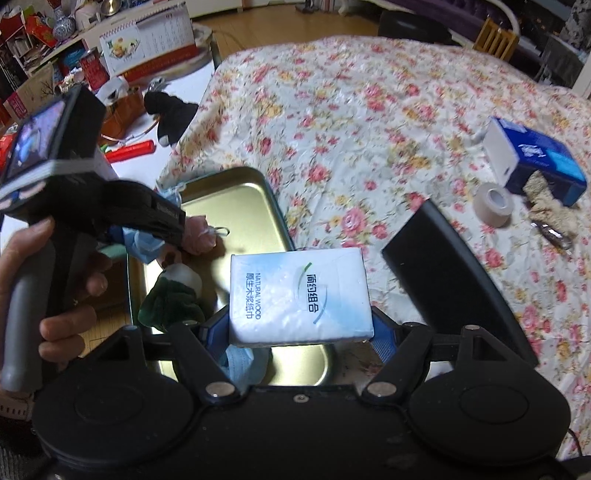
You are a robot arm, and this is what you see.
**Question:** Give the true size of the white tissue pack along its longest axis. In millimeters, please.
**Answer:** My estimate is 63 millimetres.

**Question:** The green-and-white soft toy or the white tissue pack, farther from camera?
**Answer:** The green-and-white soft toy is further away.

**Question:** Could you work out the distance between the green-and-white soft toy seen at [173, 299] and the white tissue pack seen at [299, 295] in millimeters?
**Answer:** Close to 181 millimetres.

